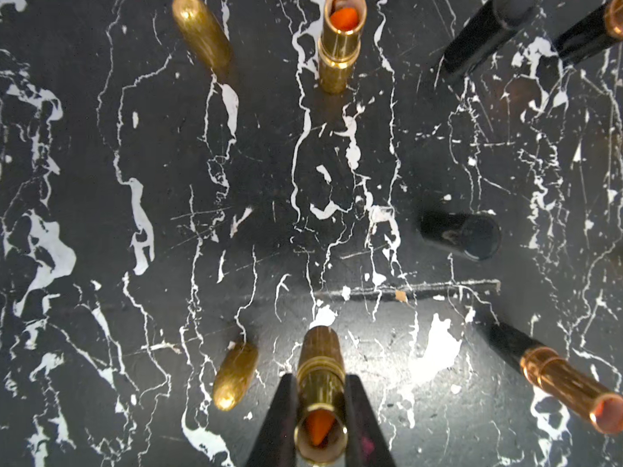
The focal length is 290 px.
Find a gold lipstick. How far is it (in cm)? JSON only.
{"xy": [339, 43], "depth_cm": 11.8}
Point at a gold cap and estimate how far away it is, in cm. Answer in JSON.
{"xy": [201, 29], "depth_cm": 13.5}
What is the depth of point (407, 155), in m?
0.17
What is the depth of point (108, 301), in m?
0.17
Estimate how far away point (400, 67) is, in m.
0.17
